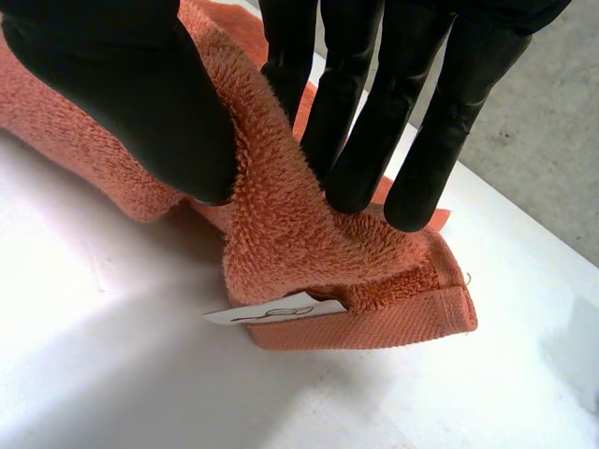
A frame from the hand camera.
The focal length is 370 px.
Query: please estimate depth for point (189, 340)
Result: 17.8cm
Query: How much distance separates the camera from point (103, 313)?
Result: 16.9cm
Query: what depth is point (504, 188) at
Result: 61.7cm
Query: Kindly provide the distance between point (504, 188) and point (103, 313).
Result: 63.6cm
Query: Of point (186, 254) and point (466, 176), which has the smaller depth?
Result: point (186, 254)
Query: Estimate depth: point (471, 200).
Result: 51.7cm
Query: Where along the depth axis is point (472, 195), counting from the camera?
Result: 53.6cm
